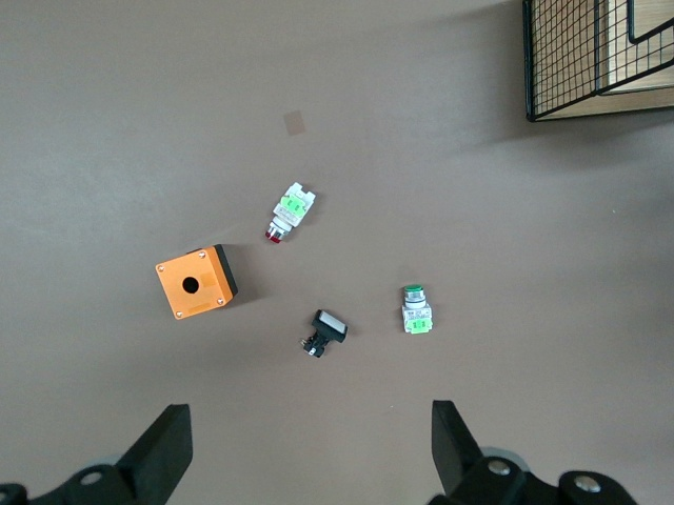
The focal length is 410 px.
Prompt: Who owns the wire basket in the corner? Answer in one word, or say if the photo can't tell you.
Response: Unknown

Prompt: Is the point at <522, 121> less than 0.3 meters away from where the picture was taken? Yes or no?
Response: No.

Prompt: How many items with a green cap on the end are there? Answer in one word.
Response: One

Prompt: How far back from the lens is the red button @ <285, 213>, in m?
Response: About 0.540 meters.

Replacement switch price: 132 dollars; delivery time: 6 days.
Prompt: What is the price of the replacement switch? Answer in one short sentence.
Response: The replacement switch costs 132 dollars.

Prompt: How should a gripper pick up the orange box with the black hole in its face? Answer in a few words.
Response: Grip it by opposite sides.

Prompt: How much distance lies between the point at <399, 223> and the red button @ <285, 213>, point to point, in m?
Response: About 0.156 meters.

